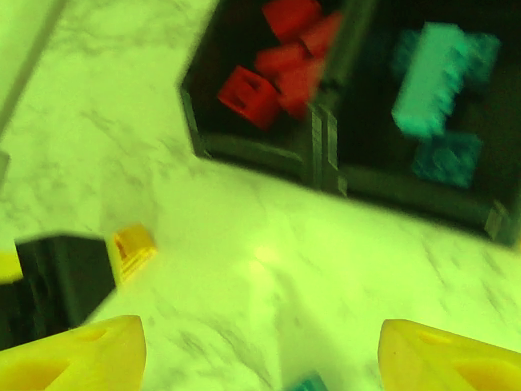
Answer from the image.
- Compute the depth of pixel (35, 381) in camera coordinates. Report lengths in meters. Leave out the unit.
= 0.073
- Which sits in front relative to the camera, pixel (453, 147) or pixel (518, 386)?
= pixel (518, 386)
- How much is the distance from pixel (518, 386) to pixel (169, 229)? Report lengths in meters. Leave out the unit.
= 0.324
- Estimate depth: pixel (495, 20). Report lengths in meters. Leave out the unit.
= 0.277
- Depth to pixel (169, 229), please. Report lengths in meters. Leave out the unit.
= 0.364
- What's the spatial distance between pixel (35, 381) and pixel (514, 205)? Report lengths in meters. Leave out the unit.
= 0.216
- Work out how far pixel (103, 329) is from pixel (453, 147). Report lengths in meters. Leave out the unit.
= 0.239
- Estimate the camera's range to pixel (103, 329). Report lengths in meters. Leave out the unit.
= 0.083
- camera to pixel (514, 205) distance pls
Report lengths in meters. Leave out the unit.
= 0.200
